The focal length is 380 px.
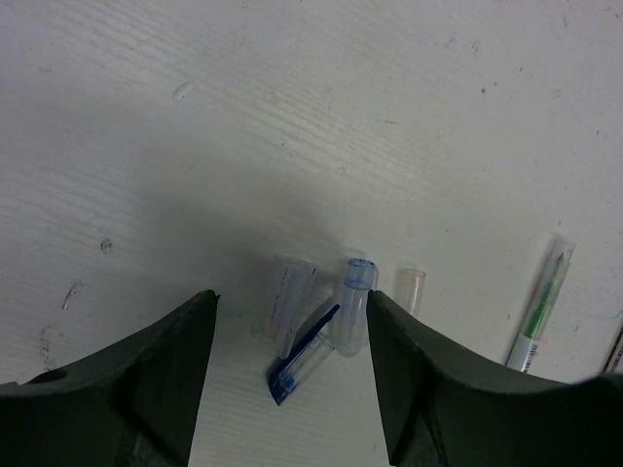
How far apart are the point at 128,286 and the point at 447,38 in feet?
0.52

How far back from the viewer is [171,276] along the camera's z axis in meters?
0.14

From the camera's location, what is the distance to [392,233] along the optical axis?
16.6 cm

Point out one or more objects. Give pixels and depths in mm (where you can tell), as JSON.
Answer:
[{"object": "pinkish clear cap", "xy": [410, 290]}, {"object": "blue-ringed cap", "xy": [354, 304], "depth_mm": 168}, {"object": "blue clip", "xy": [304, 362], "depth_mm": 169}]

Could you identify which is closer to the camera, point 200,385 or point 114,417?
point 114,417

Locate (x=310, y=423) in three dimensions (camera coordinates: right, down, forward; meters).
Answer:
(-0.004, 0.088, 0.177)

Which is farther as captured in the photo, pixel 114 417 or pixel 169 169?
pixel 169 169

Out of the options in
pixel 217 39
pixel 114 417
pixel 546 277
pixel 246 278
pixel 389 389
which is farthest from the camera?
pixel 546 277

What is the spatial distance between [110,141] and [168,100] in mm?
24

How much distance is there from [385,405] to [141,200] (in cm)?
10.8

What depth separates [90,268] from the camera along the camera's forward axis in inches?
5.37

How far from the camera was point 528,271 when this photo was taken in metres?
0.19

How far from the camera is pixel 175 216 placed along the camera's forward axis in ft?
0.46

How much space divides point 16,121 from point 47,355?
0.08m

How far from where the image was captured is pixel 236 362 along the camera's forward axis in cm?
16.0

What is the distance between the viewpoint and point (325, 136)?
14.9cm

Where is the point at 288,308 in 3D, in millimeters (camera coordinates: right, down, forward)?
(-12, 31, 161)

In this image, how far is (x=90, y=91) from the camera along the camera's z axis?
12.5cm
